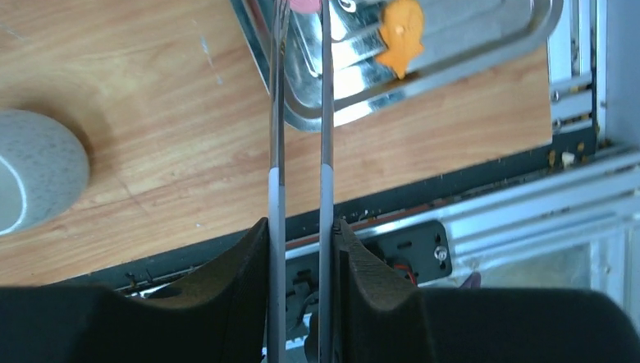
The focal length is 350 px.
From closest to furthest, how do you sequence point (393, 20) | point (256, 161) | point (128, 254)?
point (393, 20), point (256, 161), point (128, 254)

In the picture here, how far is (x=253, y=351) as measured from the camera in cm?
9.5

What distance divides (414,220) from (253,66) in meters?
0.224

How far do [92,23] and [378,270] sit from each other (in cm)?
32.9

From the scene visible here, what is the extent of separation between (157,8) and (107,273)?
28.6 centimetres

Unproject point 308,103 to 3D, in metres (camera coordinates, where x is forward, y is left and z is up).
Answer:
(0.322, 0.010, 0.071)

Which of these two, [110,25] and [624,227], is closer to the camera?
[110,25]

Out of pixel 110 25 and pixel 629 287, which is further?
pixel 629 287

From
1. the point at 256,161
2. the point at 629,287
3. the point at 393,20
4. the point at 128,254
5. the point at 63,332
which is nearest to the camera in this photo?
the point at 63,332

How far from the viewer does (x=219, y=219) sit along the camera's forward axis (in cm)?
36.3

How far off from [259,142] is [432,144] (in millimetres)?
167

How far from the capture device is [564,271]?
1.313ft

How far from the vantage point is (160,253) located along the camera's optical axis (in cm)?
37.3

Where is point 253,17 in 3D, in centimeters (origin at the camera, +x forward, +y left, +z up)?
(29.4, 5.5, 13.7)

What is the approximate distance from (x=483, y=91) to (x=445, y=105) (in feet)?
0.123

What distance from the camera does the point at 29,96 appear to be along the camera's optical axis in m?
0.312

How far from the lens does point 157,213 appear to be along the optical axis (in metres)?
0.357

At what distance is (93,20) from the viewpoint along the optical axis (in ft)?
0.962

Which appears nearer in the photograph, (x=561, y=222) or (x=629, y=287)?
(x=561, y=222)

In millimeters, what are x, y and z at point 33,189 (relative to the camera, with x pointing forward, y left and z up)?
(257, 212, -6)

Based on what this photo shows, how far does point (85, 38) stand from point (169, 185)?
145mm

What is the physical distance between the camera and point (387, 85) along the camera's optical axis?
0.319 m

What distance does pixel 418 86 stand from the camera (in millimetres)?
315
